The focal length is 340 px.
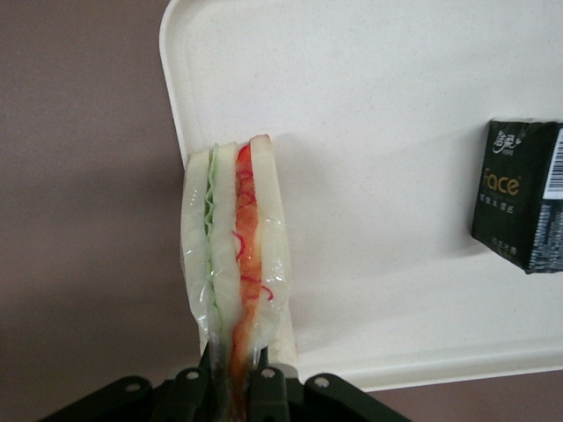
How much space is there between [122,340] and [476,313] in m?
0.25

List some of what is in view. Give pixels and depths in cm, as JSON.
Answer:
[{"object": "sandwich", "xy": [236, 255], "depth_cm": 12.7}]

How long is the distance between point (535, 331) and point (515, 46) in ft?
0.64

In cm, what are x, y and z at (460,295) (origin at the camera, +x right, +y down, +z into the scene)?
(12.4, 5.6, 23.7)

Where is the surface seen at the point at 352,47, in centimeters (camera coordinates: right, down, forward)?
(3.9, -9.6, 19.3)

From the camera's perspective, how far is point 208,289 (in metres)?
0.13

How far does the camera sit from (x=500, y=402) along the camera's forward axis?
26.4 centimetres

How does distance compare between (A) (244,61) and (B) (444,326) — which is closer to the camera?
(A) (244,61)

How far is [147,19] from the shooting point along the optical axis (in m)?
0.19

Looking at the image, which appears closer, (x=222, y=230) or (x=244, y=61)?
(x=222, y=230)

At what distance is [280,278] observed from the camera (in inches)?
5.04

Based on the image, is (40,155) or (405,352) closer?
(40,155)

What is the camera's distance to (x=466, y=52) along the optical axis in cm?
19.5

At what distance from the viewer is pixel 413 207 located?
22.0 cm

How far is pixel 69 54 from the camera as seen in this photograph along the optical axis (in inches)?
7.61

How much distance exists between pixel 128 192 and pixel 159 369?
0.13 m

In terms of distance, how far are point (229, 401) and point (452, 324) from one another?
7.43 inches

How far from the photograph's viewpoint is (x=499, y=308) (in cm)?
24.0
